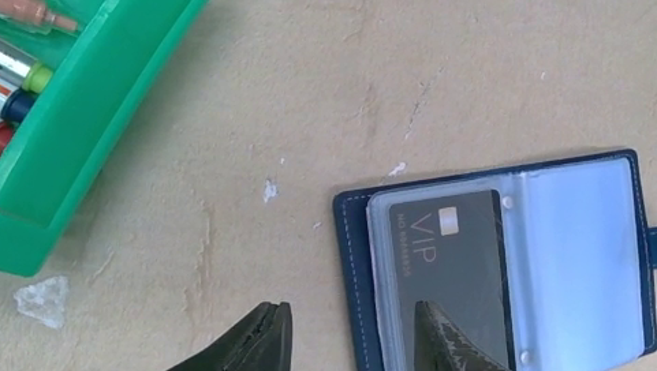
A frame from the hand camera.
The depth at the point at (260, 134) is 227 mm.
The actual distance between the point at (579, 322) and the point at (66, 149) is close to 217 mm.
The point at (579, 322) sits 255 mm from the camera.
The point at (627, 161) appears at a camera distance of 267 mm.
From the viewpoint of this photo, the point at (409, 176) is 245 mm away.
The distance from the camera to the point at (66, 149) is 171 mm.
Between the point at (409, 176) and the point at (260, 134), the distance is 64 mm.
The depth of the point at (557, 38) is 271 mm.
